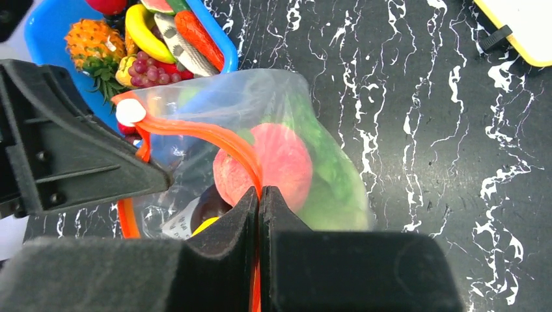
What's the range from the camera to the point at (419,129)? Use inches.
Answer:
15.3 inches
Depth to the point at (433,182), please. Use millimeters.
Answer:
373 millimeters
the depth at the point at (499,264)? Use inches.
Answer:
13.2 inches
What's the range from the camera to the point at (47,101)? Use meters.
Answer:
0.179 meters
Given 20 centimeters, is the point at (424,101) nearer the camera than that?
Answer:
no
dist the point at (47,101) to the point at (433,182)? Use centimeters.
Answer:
41.1 centimeters
